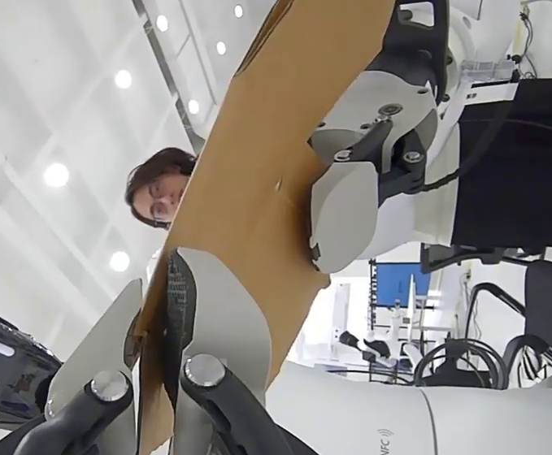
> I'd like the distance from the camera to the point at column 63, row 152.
3516 millimeters.
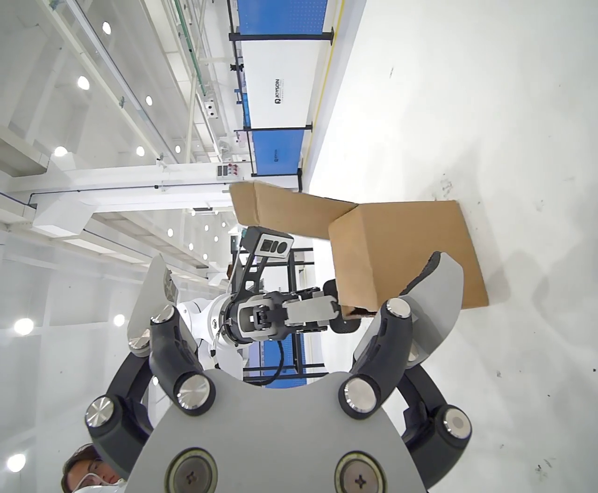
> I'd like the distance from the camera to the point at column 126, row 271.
4264 millimeters.
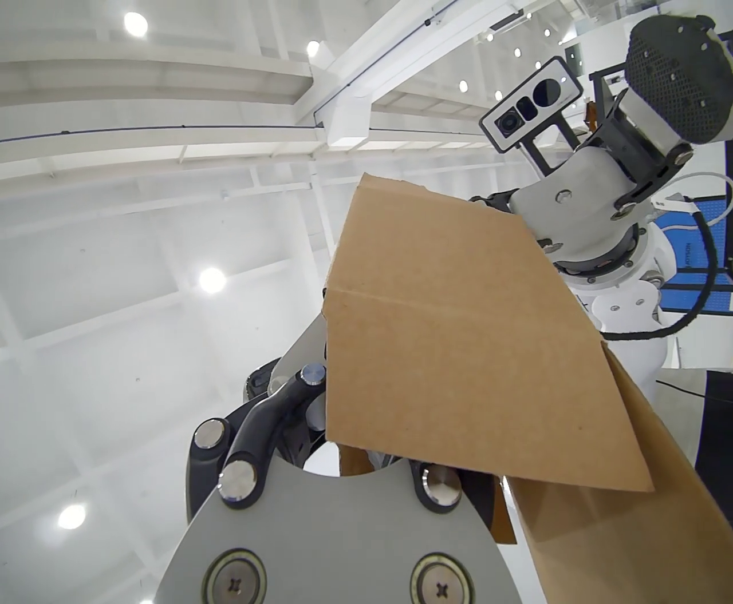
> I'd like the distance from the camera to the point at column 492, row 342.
65 millimeters.
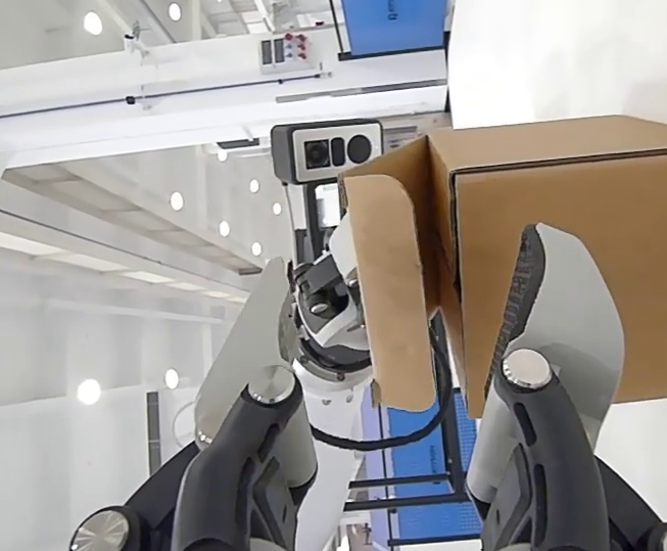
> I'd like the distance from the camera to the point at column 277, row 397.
91 millimeters.
